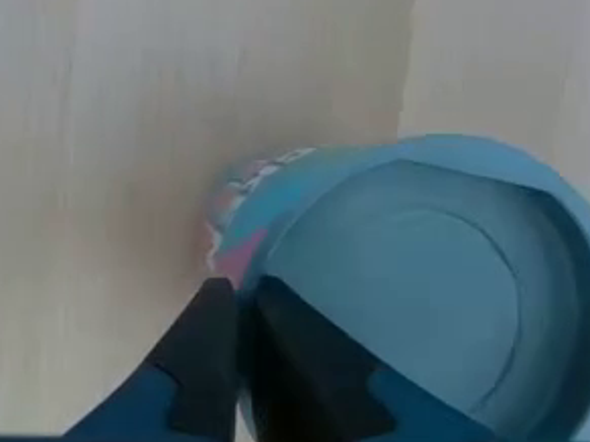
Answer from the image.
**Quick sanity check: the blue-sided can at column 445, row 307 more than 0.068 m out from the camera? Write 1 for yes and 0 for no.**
1

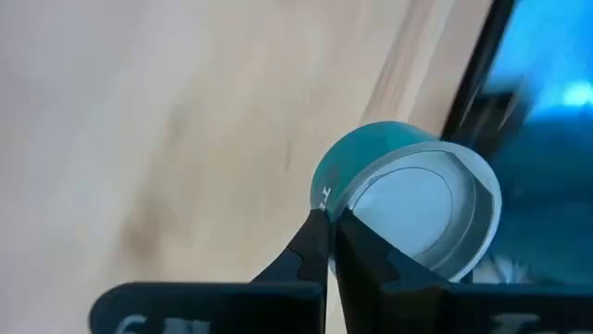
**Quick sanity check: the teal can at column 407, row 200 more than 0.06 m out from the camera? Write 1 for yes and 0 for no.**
1

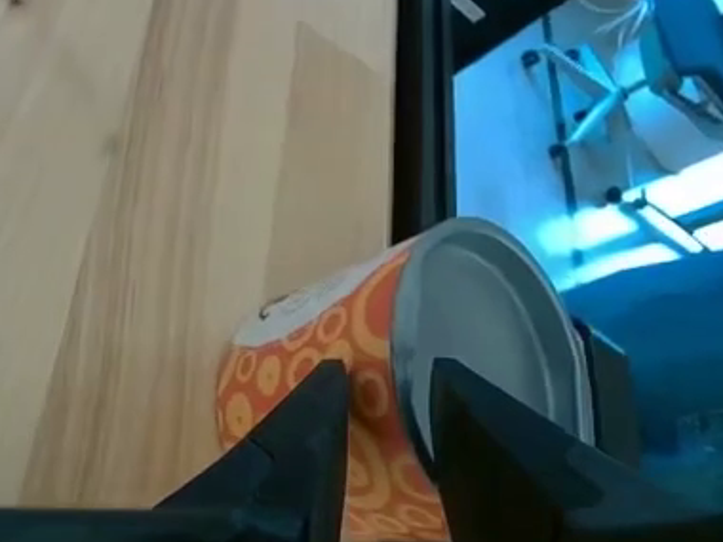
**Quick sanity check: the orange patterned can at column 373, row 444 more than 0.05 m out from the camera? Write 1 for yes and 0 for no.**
1

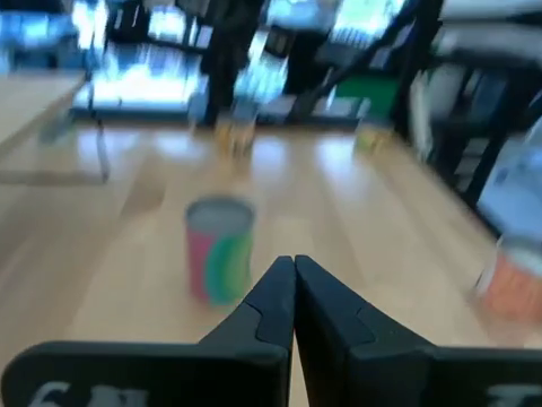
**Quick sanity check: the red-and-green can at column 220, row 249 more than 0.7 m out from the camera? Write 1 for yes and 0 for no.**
0

